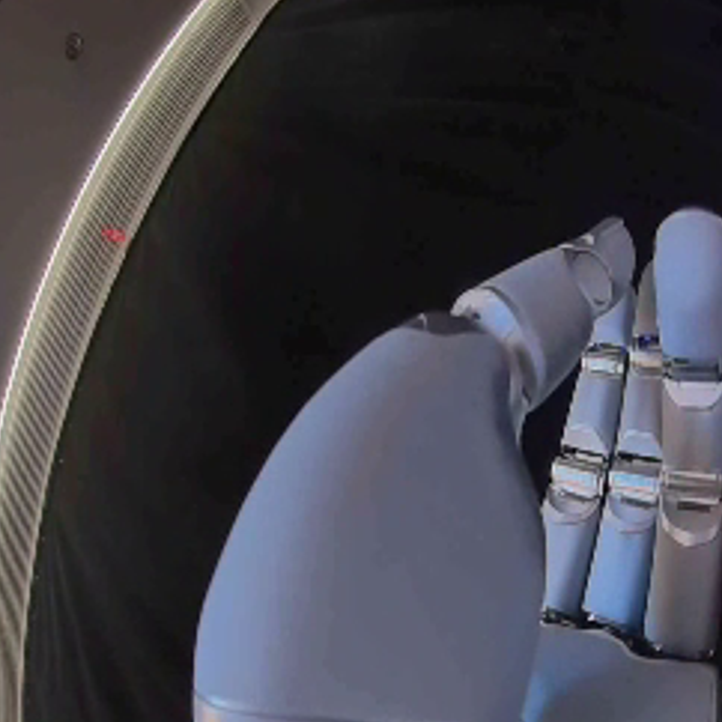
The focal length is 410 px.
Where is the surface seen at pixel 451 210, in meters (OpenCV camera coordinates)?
(0.154, -0.218, 0.694)

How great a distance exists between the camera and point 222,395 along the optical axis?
2.725 ft

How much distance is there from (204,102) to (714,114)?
1.402 m

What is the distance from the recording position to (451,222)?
2.255ft

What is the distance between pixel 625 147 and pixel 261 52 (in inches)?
43.05

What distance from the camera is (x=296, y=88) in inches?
39.58

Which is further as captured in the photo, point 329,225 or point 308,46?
point 308,46

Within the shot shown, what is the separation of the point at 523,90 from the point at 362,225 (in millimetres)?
386

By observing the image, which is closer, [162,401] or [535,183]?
[535,183]

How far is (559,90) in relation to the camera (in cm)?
65.7

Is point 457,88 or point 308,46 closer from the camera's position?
point 457,88

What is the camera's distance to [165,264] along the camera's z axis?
1.050m

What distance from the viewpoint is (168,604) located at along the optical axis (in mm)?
782

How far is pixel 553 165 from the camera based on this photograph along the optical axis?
626mm

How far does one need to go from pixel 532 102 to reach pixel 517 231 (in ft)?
0.806

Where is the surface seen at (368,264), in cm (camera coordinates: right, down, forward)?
(1.1, -14.1, 74.2)

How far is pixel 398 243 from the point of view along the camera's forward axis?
2.380 feet

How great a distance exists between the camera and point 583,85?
636mm

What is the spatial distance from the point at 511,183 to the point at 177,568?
0.890m

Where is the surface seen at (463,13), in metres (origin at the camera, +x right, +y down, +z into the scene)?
(0.196, -0.676, 0.825)

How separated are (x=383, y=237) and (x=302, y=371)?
24.4 cm
